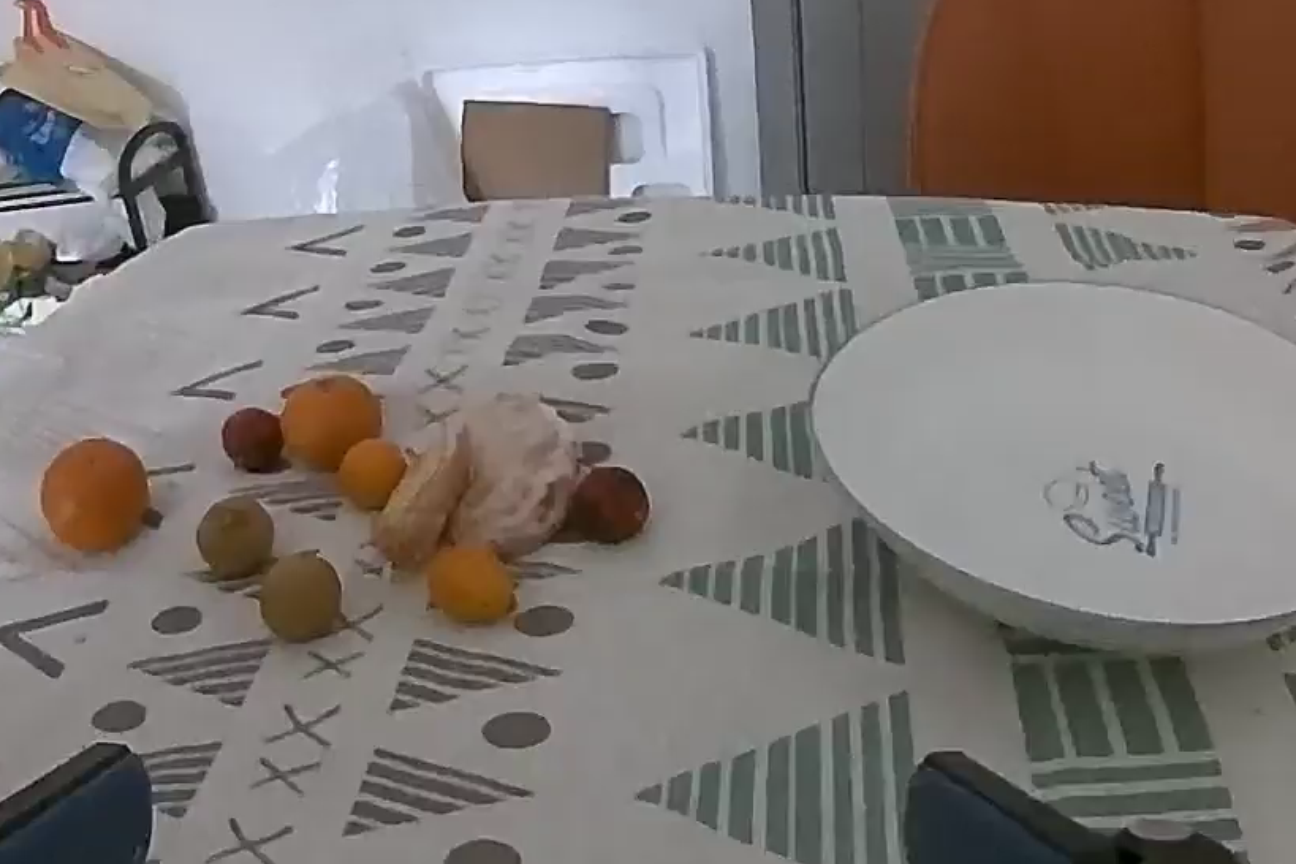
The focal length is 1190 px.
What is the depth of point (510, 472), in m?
0.415
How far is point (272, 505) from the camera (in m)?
0.441
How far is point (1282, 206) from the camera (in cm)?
75.0
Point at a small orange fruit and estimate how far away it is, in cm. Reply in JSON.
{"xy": [95, 496], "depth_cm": 42.0}
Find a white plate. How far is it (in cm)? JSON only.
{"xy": [1116, 467], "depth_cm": 38.4}
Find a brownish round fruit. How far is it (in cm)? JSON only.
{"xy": [298, 597], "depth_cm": 37.1}
